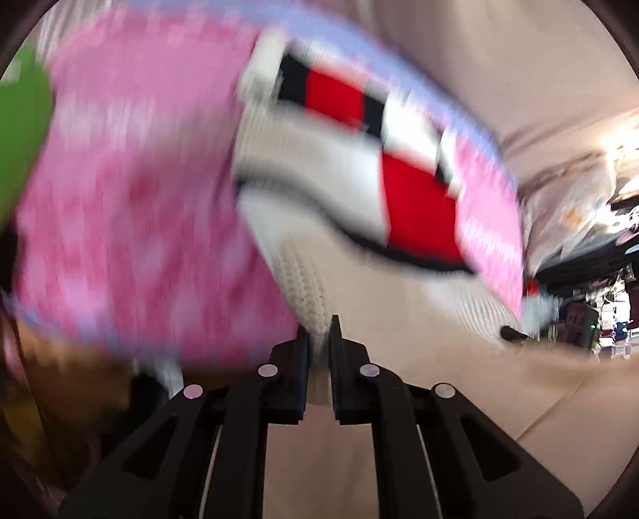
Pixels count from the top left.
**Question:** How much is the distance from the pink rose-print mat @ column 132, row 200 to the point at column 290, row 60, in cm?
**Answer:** ~35.2 cm

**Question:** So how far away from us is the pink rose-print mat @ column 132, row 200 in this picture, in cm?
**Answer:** ~20.7 cm

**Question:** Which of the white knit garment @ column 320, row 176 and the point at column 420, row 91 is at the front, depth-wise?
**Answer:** the white knit garment @ column 320, row 176

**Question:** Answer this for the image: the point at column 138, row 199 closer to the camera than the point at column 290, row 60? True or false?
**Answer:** true

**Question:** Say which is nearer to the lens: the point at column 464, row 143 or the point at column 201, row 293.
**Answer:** the point at column 201, row 293

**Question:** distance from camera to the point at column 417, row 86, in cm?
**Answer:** ~53.0 cm

